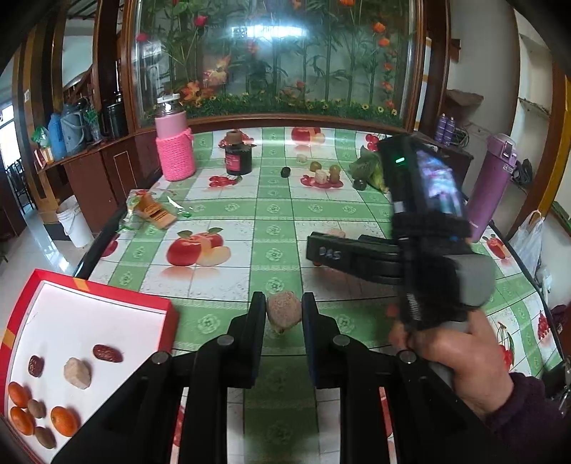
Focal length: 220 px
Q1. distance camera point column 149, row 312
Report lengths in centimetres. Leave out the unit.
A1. 18.9

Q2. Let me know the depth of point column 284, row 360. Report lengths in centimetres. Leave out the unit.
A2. 17.3

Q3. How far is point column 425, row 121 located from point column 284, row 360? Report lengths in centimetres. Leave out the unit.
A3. 176.3

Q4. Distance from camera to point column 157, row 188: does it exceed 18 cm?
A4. yes

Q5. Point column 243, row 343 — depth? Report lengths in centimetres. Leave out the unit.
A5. 7.5

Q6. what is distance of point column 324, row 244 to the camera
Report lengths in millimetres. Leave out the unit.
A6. 156

